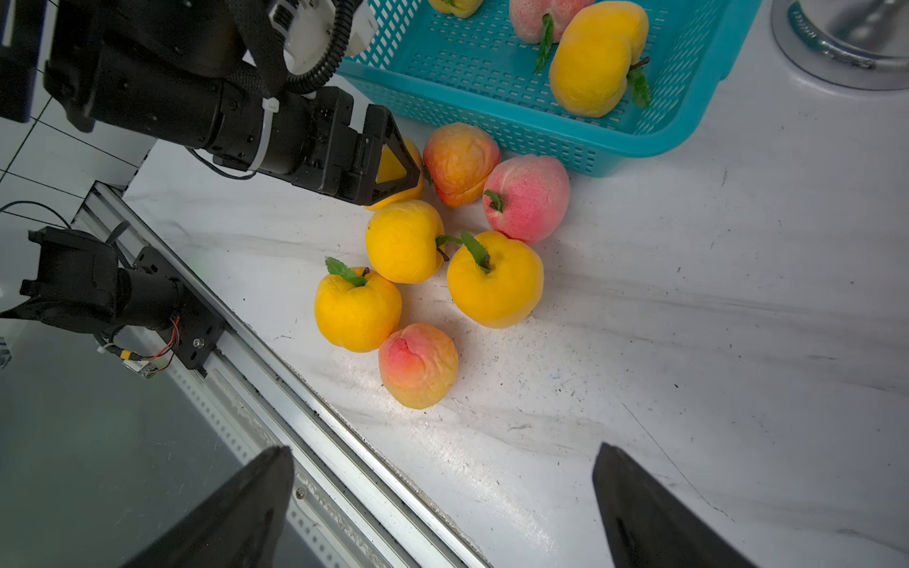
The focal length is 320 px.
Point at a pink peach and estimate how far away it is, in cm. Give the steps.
Position in the image: (418, 353)
Edges: (402, 330), (436, 402)
Span in the image = √((436 - 402)² + (402 - 330)²) = 80 px
True span ≈ 6.2 cm
Distance = focal length × true span / span in the image = 320 × 6.2 / 80 = 24.8 cm
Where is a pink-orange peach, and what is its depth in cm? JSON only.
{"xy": [462, 155], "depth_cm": 28.5}
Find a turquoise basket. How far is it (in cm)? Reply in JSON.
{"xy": [446, 69], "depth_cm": 38.5}
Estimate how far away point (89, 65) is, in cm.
14.5
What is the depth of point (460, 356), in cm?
31.0
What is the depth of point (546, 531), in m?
0.259
